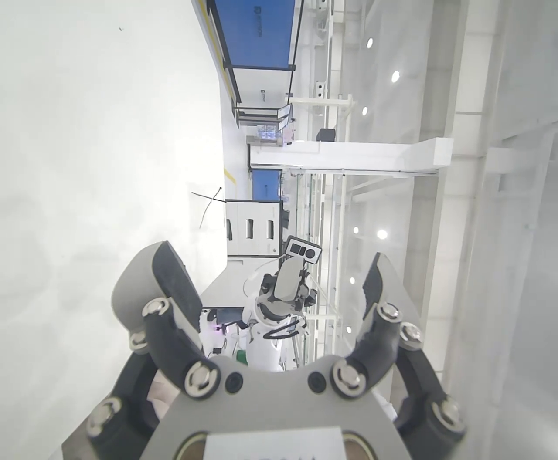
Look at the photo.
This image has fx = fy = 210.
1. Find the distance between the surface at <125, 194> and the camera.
20.5 cm
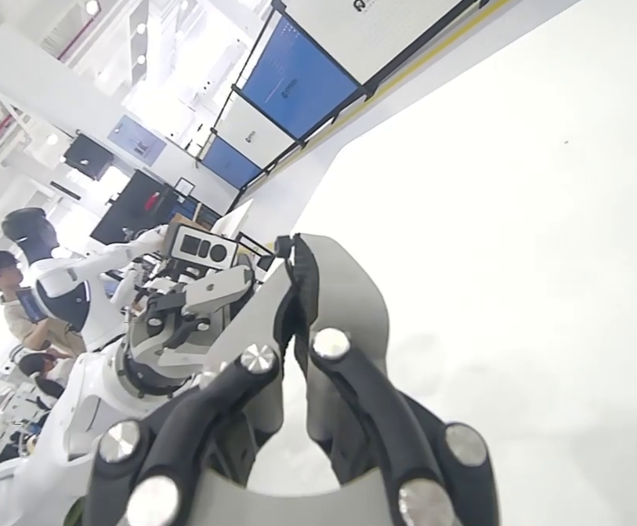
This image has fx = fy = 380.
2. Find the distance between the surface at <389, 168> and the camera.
56.5 cm
